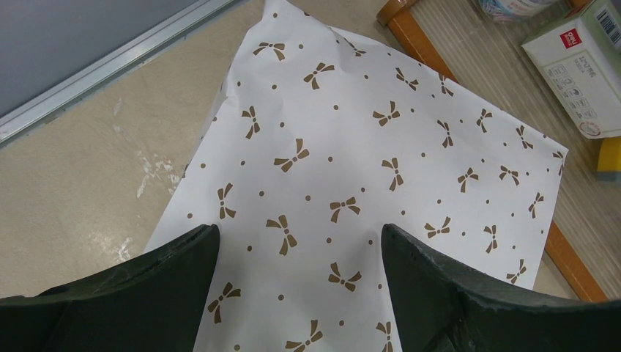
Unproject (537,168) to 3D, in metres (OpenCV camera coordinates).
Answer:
(0.145, -0.007, 0.203)

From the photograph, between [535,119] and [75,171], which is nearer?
[75,171]

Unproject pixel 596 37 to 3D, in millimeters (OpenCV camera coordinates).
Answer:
(216, -109, 239)

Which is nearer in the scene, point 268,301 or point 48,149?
point 268,301

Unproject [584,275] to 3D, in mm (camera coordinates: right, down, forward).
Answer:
(261, 93, 302)

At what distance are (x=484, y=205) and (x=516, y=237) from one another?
32 millimetres

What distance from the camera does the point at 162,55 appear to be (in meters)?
0.246

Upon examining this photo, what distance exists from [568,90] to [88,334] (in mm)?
366

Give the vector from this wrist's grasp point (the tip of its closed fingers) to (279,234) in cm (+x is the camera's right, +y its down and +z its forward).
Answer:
(-1.0, 0.2, 0.2)

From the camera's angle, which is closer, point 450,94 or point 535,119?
point 450,94

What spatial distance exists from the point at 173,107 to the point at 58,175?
96mm

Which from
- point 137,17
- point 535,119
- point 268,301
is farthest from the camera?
point 535,119

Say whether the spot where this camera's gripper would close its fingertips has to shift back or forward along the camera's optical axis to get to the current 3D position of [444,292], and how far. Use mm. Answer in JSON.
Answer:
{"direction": "back", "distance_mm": 69}

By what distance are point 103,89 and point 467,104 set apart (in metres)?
0.261

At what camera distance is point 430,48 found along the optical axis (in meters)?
0.264

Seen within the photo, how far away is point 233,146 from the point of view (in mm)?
153

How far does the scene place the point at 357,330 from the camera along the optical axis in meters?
0.152

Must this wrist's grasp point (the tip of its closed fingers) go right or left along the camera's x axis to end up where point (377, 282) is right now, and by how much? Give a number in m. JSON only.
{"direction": "right", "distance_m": 0.038}

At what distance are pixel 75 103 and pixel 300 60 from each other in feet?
0.676

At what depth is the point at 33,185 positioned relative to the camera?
0.746ft

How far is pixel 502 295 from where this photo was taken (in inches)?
2.66

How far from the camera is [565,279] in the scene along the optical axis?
1.041 ft

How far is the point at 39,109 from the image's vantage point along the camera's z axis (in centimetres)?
24.9

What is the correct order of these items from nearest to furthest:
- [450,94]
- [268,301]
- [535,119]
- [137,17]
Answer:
[268,301], [450,94], [137,17], [535,119]

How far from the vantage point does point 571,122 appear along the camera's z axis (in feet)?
1.027

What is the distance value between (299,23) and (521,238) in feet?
0.600

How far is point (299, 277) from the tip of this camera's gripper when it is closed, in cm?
2.3
